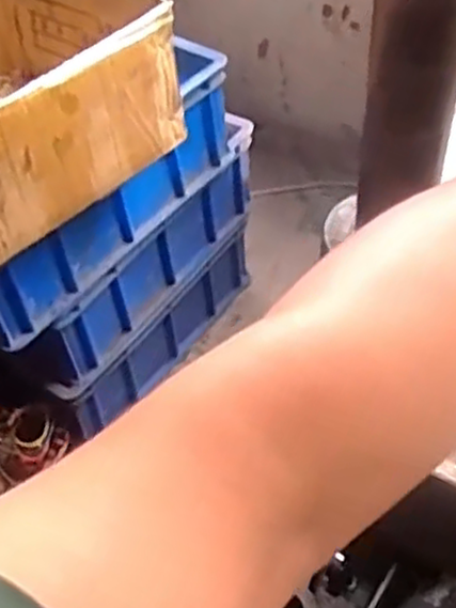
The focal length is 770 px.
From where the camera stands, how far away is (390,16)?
1.617 feet

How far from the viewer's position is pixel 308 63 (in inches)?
53.78

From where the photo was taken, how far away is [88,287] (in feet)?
2.85

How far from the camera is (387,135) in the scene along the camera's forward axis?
57.4 centimetres

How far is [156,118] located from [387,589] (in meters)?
0.58

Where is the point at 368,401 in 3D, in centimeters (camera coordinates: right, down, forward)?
(4.5, 3.1, 25.5)

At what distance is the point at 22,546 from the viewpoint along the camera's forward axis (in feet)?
0.73

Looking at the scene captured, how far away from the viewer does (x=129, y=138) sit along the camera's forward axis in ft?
2.34

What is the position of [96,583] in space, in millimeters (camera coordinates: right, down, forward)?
(-36, 75, 211)

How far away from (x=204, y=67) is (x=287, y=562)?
27.62 inches

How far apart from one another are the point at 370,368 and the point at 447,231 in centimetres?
7.1

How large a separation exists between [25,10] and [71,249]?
28.0 centimetres

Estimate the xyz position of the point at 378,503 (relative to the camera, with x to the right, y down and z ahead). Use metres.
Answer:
(0.055, 0.073, 0.292)

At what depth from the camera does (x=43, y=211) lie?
67.7 centimetres

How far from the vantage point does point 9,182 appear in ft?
2.08

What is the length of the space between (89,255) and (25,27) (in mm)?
271

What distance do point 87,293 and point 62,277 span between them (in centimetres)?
5.0

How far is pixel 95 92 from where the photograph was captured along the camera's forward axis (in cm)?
65.7
